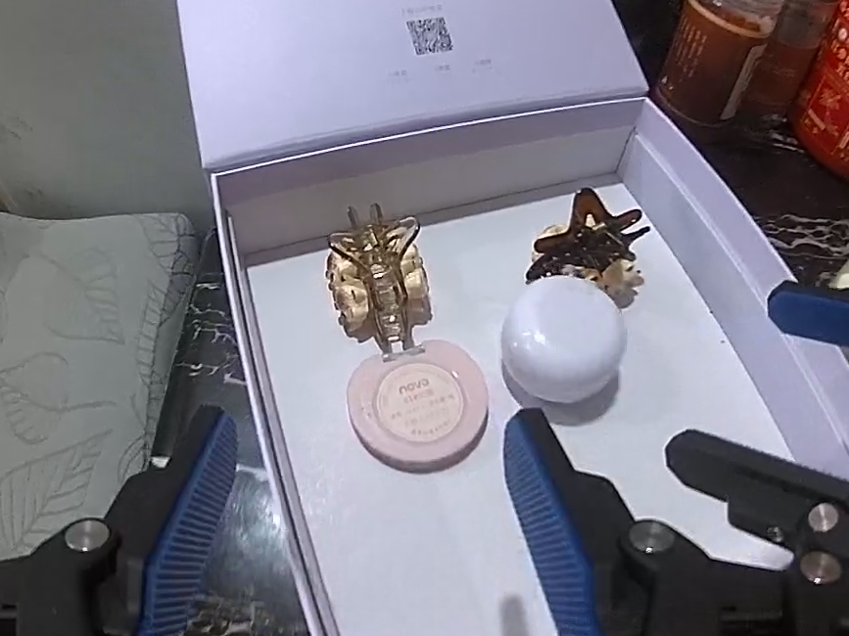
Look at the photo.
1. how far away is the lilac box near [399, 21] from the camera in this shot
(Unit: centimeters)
Its depth is about 26.8 cm.
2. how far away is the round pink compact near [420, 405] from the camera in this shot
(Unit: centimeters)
Its depth is about 22.9 cm.
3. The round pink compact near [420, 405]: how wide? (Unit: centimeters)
About 5.5 cm, judging by the image.
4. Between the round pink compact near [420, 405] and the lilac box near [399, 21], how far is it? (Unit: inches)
Around 6.8 in, point to point.
